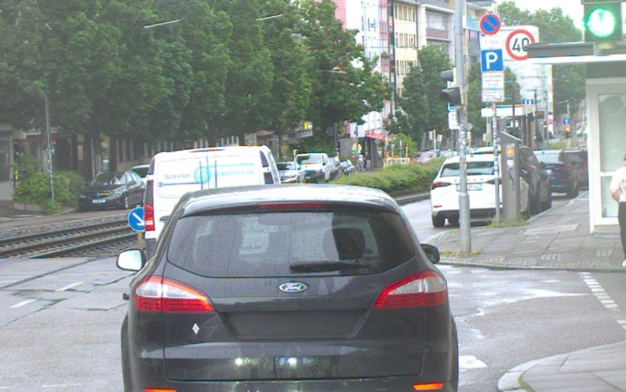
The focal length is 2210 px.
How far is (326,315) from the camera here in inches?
428

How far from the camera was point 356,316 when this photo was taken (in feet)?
35.5

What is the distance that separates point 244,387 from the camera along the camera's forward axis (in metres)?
10.8

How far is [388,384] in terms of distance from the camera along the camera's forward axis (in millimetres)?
10926

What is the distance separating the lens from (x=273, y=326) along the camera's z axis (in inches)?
427

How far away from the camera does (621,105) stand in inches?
1355

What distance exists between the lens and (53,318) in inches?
1005

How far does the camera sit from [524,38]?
132 feet

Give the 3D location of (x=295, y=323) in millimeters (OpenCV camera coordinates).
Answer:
(-84, 618, 10821)

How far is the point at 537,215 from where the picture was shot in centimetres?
4164
